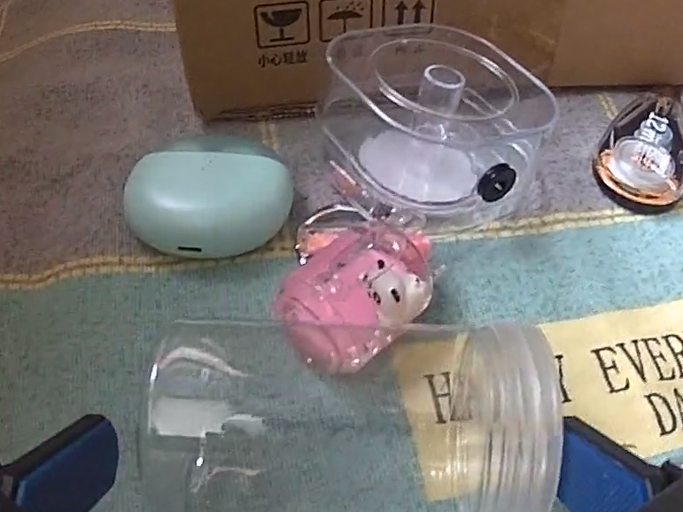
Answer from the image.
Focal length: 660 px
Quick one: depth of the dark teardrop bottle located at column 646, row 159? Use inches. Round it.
10 in
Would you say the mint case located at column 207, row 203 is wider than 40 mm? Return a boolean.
true
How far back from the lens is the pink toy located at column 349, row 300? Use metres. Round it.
0.19 m
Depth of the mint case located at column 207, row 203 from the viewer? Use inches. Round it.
8 in
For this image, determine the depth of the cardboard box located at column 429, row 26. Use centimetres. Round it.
24 cm
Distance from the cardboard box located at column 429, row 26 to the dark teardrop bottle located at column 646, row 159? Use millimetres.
101 mm
